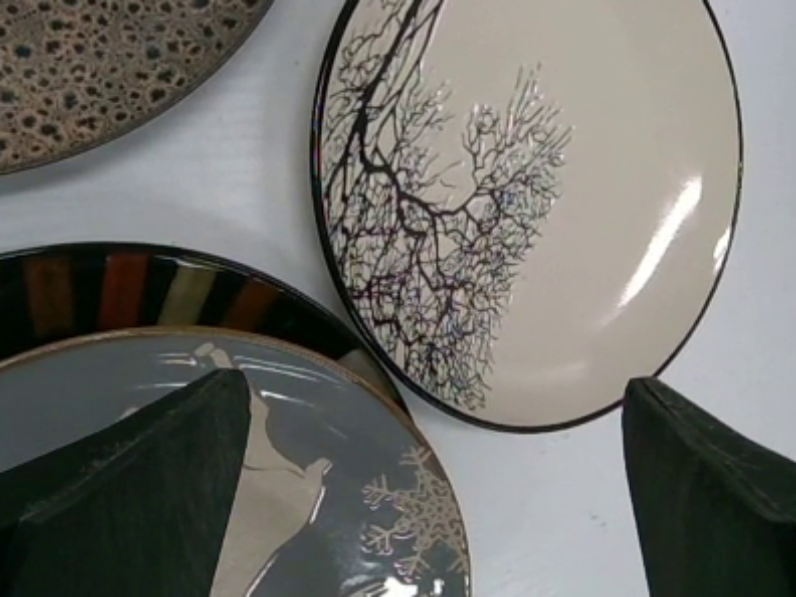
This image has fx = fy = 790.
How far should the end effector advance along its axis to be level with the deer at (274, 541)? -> ~2.2 cm
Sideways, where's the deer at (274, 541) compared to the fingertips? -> 5.7 cm to the left
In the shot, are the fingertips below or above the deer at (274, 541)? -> above
